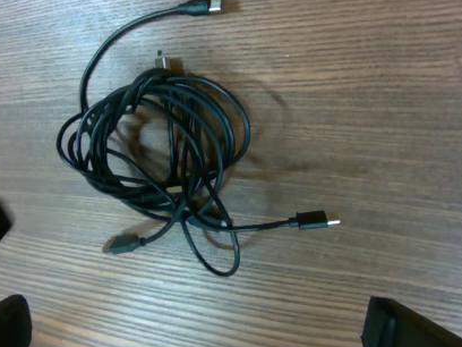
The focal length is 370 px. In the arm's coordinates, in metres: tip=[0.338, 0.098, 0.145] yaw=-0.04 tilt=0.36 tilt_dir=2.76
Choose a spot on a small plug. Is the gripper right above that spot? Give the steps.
Small plug: at (125, 243)
Where the gripper would land: (287, 165)
Error right in the image ≈ -0.126 m
Error up in the image ≈ -0.078 m
Image right, in the arm's axes = (cos(yaw), sin(yaw)) = (cos(-0.04), sin(-0.04)) = (0.999, -0.040)
Image up, in the arm's axes = (-sin(yaw), cos(yaw)) = (0.040, 0.999)
Move = error right × image right + error up × image up = -0.126 × (0.999, -0.040) + (-0.078) × (0.040, 0.999) = (-0.129, -0.073) m
Goal = tip + move = (0.338, 0.098) + (-0.129, -0.073) = (0.209, 0.025) m
Distance to move = √((-0.129)² + (-0.073)²) = 0.148 m
Lined up (within 0.02 m)? 0.148 ≥ 0.02, so no
